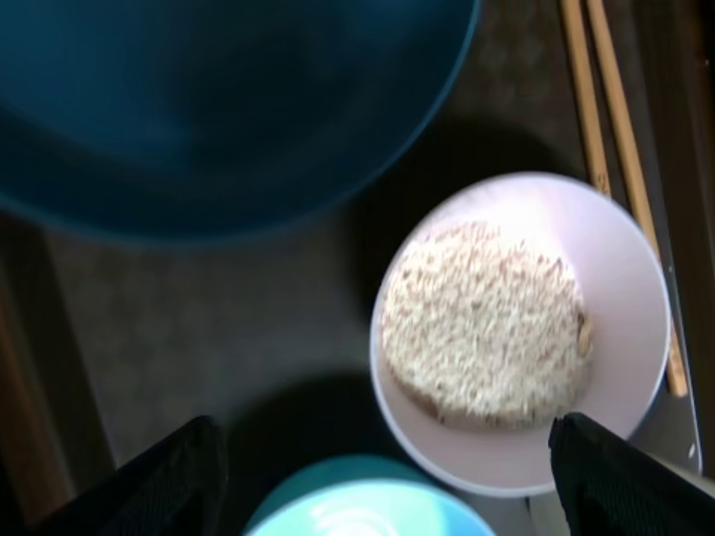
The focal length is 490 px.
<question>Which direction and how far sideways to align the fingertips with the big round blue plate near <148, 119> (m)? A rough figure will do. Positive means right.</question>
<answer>-0.09</answer>
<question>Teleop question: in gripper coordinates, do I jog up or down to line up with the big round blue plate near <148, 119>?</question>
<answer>up</answer>
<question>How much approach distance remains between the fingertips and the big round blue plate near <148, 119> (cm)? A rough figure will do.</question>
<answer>13</answer>
